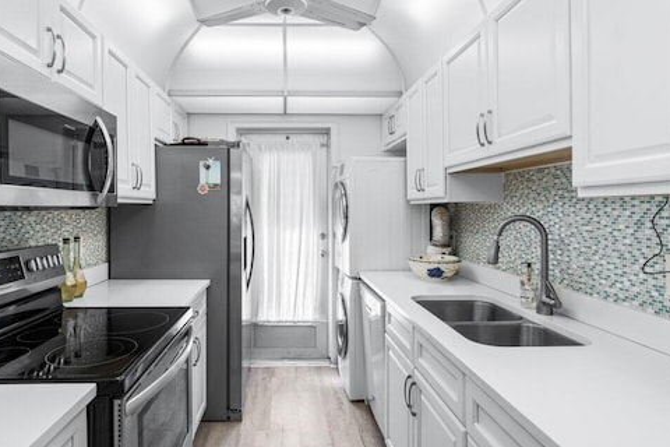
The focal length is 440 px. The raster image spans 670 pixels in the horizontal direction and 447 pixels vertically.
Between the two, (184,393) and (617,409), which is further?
(184,393)

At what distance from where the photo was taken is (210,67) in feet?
10.8

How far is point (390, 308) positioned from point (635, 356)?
1.05 meters

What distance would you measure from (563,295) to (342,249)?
1.63 metres

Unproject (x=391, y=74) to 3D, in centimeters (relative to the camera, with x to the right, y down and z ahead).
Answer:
(43, -116, 344)

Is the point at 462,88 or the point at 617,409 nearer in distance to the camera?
the point at 617,409

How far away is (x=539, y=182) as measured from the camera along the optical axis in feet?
6.92

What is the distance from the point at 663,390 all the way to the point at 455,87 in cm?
151

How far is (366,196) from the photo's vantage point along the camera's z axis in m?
3.06

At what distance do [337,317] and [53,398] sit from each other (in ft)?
8.73

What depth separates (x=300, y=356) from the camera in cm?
394

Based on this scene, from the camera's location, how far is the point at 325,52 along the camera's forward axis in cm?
335

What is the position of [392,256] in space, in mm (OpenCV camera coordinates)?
(390, 223, 3097)

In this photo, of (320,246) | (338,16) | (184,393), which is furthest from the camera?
(320,246)

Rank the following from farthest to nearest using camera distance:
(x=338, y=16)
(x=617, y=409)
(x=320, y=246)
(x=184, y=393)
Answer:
(x=320, y=246) > (x=338, y=16) > (x=184, y=393) > (x=617, y=409)

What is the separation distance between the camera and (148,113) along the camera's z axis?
2.54 metres

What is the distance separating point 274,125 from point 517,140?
8.19ft

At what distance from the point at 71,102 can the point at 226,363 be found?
1860mm

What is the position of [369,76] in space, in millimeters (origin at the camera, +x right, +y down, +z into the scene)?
(258, -1149, 3426)

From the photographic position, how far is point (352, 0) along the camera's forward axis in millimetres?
2039

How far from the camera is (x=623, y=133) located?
1140mm

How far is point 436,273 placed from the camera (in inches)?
105

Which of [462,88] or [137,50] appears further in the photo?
[137,50]
